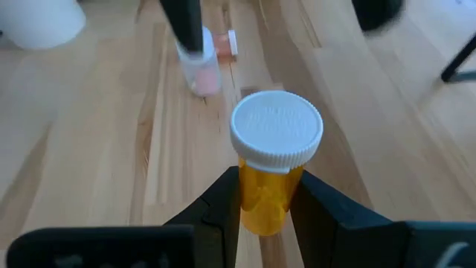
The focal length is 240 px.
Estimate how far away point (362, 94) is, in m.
0.238
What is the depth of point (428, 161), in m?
0.196
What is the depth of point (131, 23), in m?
0.328
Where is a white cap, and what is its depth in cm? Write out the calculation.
Location: (277, 126)
Opposite edges: (230, 132), (322, 132)
Size in pixels = 322 − 230 = 92 px
Actual size ≈ 2.6 cm
Depth = focal length × actual size / size in pixels = 240 × 2.6 / 92 = 6.8 cm
